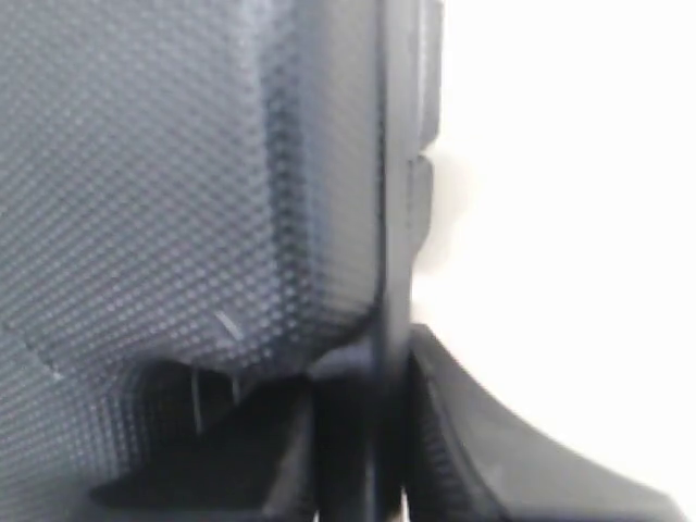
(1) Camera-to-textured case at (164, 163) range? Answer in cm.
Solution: From the viewpoint of this photo, the textured case at (164, 163) is 7.7 centimeters away.
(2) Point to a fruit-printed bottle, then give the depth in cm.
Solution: I don't see the fruit-printed bottle anywhere in the frame.
